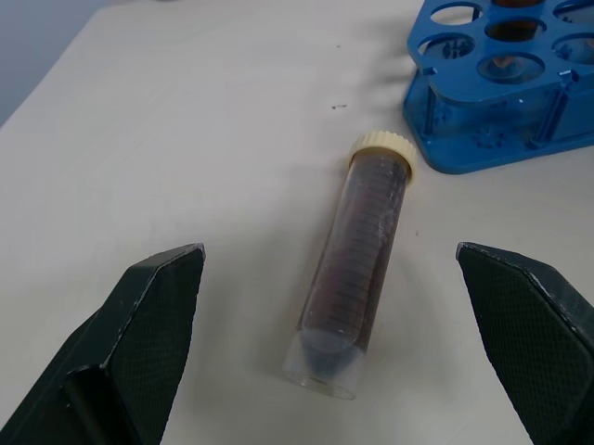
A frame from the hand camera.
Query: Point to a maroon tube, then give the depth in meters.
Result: (357, 263), 0.138 m
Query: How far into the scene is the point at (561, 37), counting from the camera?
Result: approx. 0.177 m
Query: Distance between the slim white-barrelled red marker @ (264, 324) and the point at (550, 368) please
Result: no slim white-barrelled red marker visible
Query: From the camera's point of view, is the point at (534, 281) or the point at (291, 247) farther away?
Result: the point at (291, 247)
